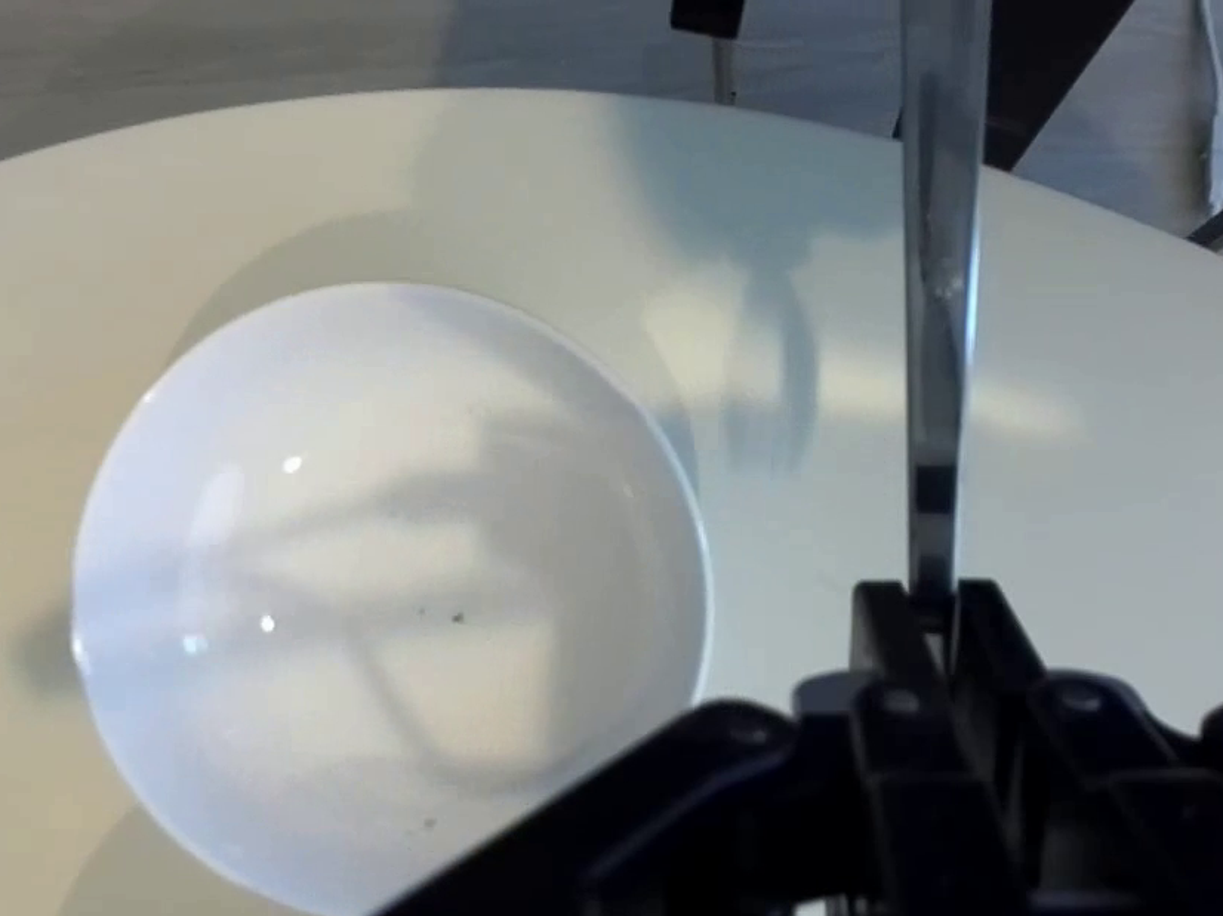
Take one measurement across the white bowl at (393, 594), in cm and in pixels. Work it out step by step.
Actual size ≈ 17.4 cm
Opposite edges: (105, 745), (630, 403)
Size in the image = √((630 - 105)² + (745 - 403)²) = 627 px
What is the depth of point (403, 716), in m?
0.34
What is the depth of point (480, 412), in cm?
33.8
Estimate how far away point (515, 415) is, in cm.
33.7
